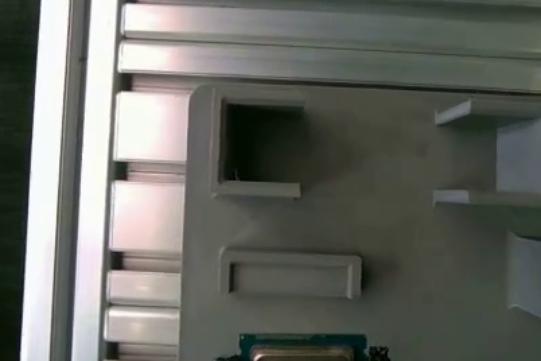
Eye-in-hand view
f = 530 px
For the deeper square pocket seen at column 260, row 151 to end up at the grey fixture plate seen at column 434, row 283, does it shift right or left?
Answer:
right
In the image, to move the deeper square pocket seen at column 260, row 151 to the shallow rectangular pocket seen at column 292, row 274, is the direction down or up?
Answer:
down
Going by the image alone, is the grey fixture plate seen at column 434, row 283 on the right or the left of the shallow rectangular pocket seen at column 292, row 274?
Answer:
right
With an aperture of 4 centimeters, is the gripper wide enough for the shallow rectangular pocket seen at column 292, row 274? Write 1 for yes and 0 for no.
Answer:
1
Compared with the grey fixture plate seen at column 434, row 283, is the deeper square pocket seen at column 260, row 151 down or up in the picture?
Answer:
up
